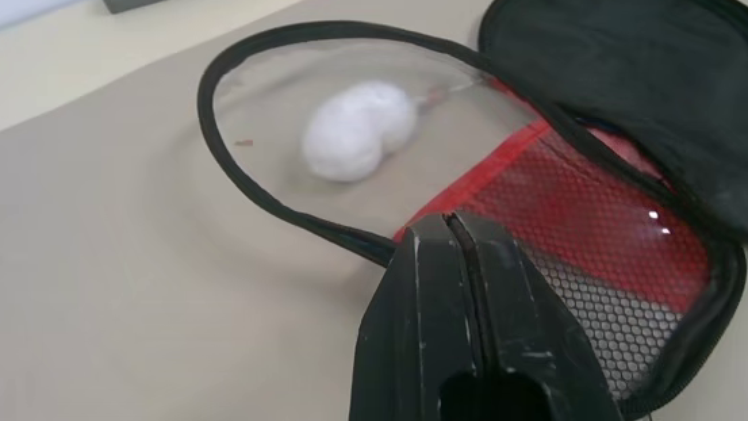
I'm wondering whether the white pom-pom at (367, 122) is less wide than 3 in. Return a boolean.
True
